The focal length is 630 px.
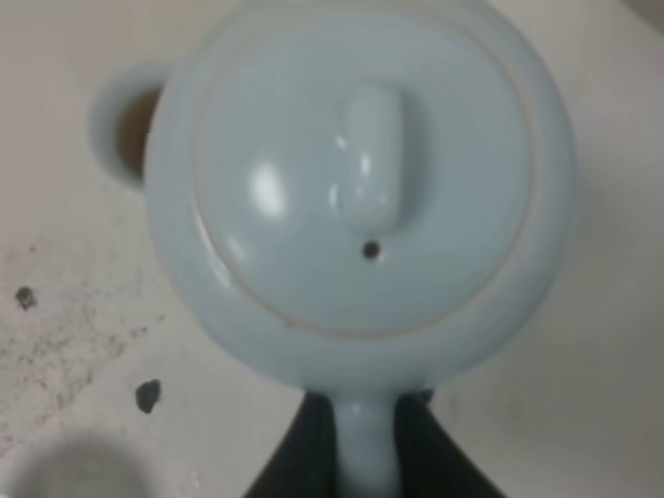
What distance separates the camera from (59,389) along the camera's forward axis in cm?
23.9

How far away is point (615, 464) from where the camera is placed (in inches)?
9.41

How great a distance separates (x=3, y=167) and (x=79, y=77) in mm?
49

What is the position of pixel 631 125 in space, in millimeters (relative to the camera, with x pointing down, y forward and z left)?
(-55, 277, -129)

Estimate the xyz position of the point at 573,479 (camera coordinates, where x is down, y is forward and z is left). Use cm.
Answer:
(8.5, 23.7, -8.8)

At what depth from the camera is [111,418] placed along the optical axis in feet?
0.779

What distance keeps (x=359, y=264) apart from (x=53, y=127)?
210 millimetres

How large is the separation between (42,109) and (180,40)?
6.5cm

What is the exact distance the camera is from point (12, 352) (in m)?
0.242

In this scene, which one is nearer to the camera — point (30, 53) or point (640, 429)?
point (640, 429)

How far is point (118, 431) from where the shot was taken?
0.775 ft

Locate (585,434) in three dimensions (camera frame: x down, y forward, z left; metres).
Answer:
(0.070, 0.242, -0.095)

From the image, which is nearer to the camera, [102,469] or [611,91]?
[102,469]

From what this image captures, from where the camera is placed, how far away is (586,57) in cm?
28.5

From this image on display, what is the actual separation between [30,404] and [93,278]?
0.051 m

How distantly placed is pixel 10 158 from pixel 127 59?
6.3 cm

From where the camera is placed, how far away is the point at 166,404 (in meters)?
0.239

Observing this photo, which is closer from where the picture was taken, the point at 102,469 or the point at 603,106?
the point at 102,469

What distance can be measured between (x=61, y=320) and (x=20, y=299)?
18 millimetres

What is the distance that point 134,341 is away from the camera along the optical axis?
0.245 metres

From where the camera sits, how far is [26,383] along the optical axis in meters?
0.239
